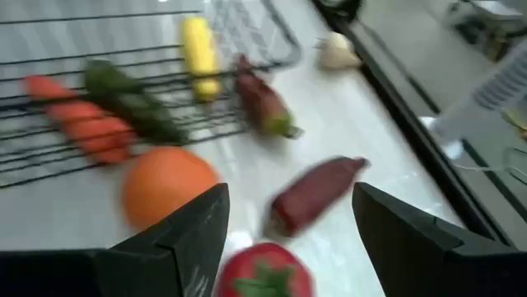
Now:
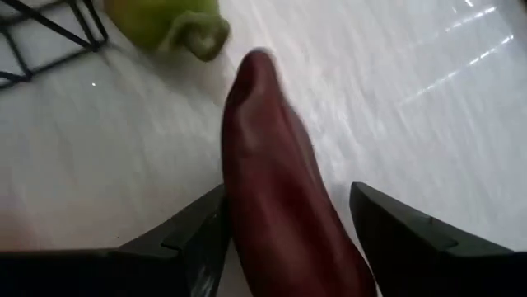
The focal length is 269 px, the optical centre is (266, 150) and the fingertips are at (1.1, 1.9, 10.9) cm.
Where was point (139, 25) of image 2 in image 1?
[273, 126]
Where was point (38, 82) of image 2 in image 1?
[216, 140]
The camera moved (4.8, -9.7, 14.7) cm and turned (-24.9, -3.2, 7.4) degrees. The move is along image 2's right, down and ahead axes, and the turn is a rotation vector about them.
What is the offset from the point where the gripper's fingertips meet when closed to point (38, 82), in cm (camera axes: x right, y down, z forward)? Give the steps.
Same point in image 1: (216, 140)
Lens distortion: small
Without the rotation = (216, 140) rotated by (24.9, 3.2, -7.4) degrees = (218, 21)
Shift in x = 218 − 38 = 180 px
Pixels from centre = 218 − 266 = -48 px
Depth = (focal length × move right − pixels from centre × move ahead) / shift = (269 × 4.8 − (-48) × 14.7) / 180 = (1291.2 − (-705.6)) / 180 = 1996.8 / 180 = 11.1 cm
Right of the camera ≈ -9.6 cm
Down from the camera ≈ -2.8 cm
Offset = (right, down, depth) − fingertips = (-9.6, -2.8, 11.1) − (1.1, 1.9, 10.9) = (-10.7, -4.7, 0.2) cm
Between the fingers? no
